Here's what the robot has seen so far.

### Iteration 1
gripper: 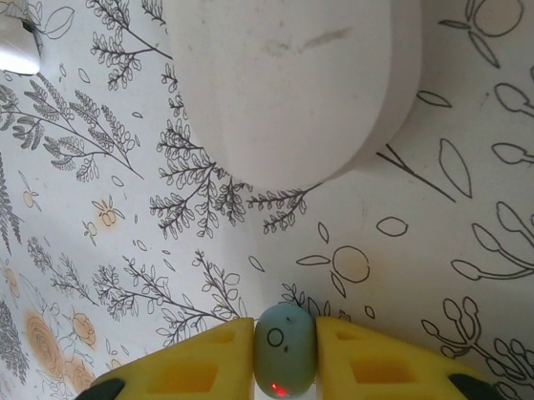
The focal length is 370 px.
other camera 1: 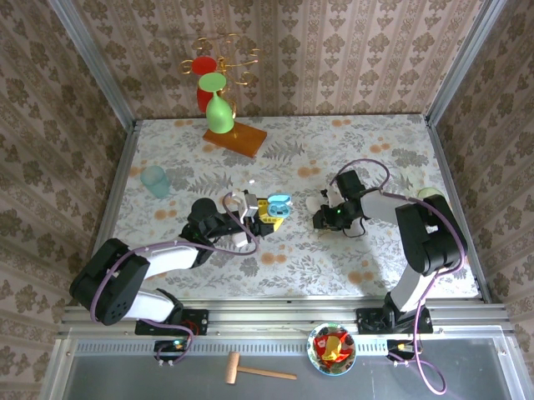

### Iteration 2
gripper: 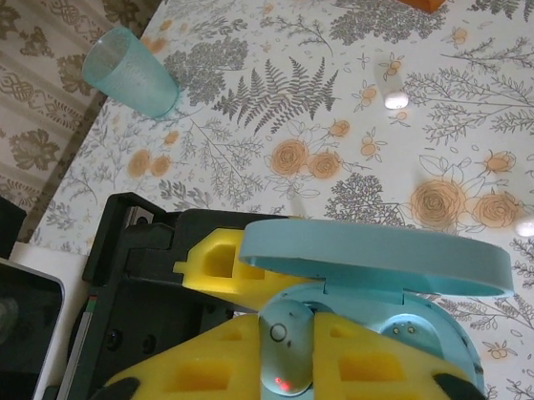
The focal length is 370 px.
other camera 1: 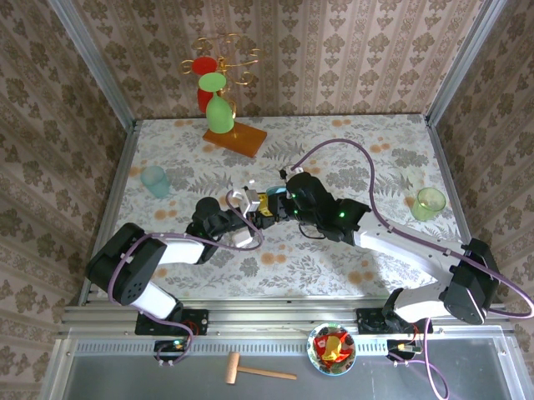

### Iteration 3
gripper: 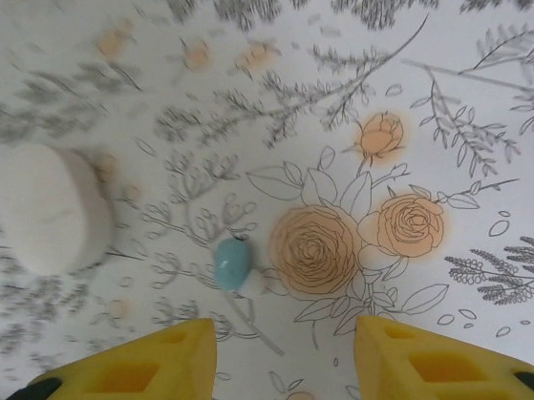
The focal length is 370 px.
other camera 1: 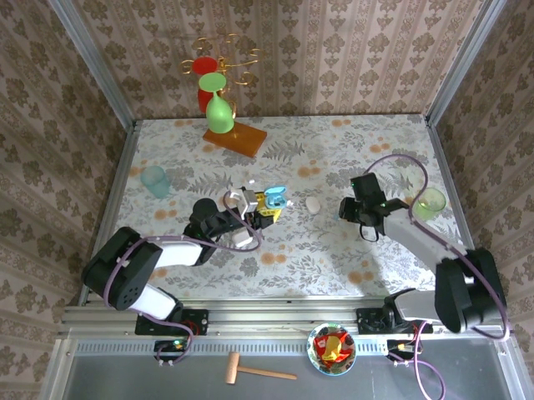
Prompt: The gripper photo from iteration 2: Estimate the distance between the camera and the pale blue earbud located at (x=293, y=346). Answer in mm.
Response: 84mm.

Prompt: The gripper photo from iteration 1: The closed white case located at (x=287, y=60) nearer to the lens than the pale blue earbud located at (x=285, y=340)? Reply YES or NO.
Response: YES.

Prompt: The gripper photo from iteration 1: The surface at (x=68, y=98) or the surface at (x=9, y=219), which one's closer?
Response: The surface at (x=68, y=98).

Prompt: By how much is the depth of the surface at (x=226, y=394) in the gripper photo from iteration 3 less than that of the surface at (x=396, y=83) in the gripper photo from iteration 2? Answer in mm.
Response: 181mm.

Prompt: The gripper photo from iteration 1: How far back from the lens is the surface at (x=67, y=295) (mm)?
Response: 177mm.

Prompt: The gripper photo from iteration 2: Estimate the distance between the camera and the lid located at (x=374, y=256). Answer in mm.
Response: 67mm.

